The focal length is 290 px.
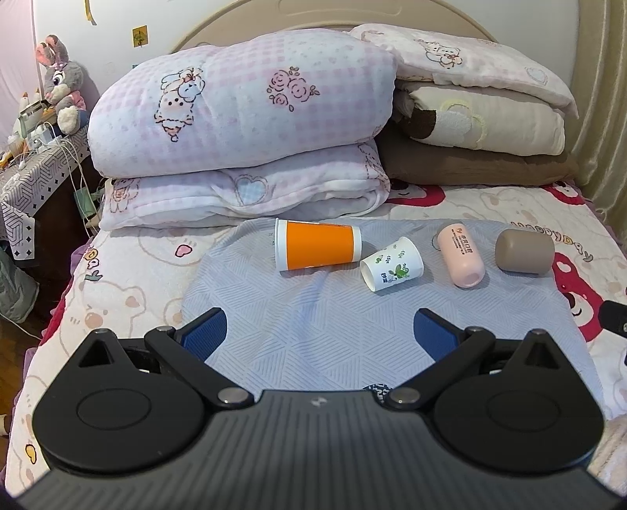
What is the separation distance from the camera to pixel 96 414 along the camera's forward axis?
4.3 centimetres

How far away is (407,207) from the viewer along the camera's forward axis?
62.3 cm

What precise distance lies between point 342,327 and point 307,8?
931 mm

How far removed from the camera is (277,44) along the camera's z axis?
456mm

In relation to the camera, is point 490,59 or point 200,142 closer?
point 200,142

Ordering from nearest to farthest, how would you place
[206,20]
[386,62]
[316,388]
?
[316,388]
[386,62]
[206,20]

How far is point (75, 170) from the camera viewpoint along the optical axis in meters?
0.862

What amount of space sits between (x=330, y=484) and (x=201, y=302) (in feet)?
1.491

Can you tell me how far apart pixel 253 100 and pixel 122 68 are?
37.68 inches

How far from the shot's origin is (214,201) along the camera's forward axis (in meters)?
0.553

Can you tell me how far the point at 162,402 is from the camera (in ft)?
0.173

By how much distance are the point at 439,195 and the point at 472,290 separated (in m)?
0.306

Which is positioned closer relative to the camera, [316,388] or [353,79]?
[316,388]

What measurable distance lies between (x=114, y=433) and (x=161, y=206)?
56.5cm

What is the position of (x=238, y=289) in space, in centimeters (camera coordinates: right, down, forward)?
(-12.9, 7.5, 46.4)

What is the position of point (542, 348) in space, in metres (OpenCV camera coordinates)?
(0.078, 0.036, 0.074)

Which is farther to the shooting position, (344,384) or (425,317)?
(344,384)

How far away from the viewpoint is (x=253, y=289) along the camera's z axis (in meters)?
0.465

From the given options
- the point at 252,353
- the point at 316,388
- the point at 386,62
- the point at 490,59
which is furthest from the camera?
the point at 490,59

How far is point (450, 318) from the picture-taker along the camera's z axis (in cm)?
39.8

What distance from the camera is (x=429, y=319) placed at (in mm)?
124

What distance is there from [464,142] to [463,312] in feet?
1.354

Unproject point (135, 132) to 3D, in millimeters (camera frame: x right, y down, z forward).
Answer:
(-333, -204, 435)
